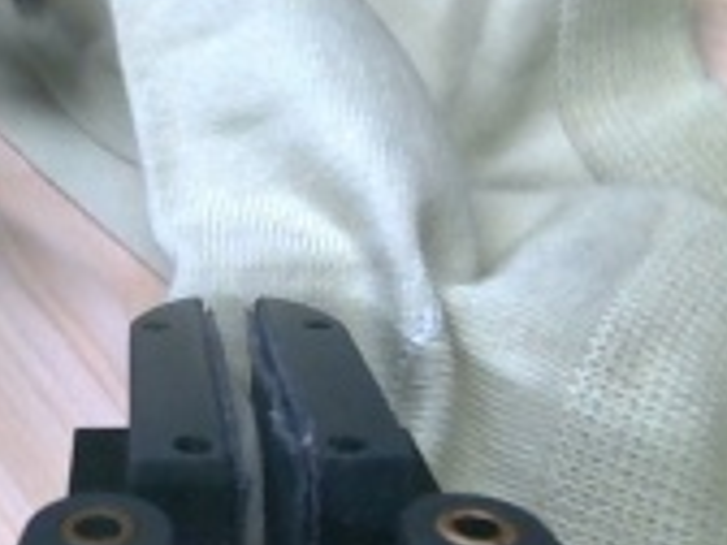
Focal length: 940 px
**Question:** Depth reading at the point at [668, 348] (millimeters)?
**Answer:** roughly 95mm

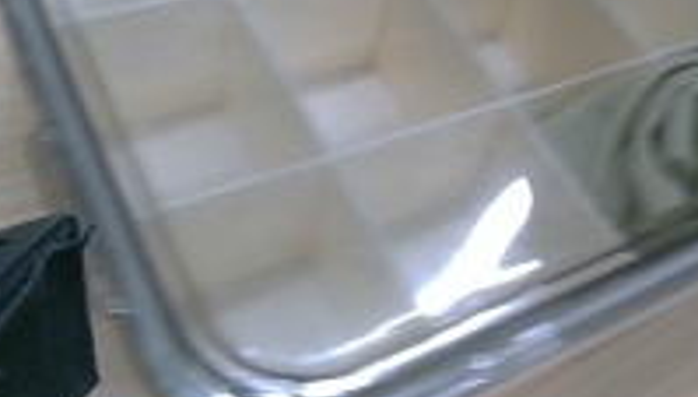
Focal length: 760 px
**Question:** Depth reading at the point at [349, 293] (millimeters)?
**Answer:** roughly 201mm

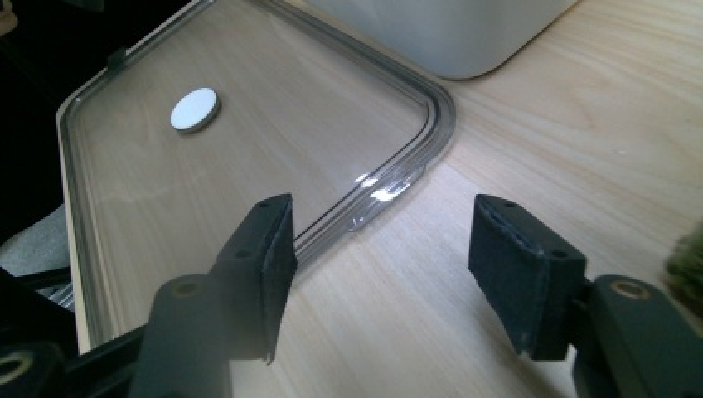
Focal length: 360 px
**Question:** Depth reading at the point at [614, 163] (millimeters)?
**Answer:** roughly 129mm

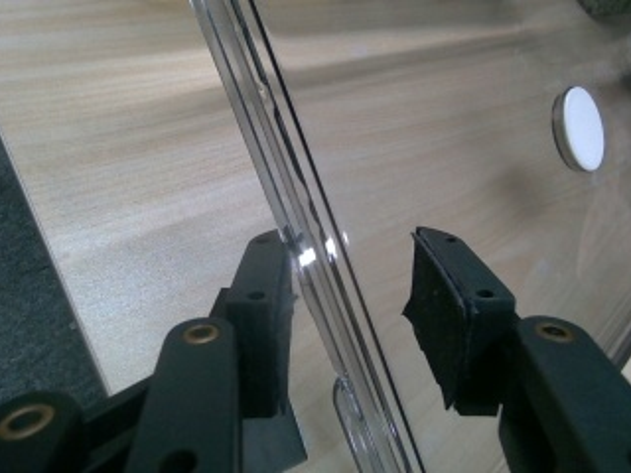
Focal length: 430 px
**Question:** Depth reading at the point at [527, 339] (millimeters)?
**Answer:** roughly 68mm

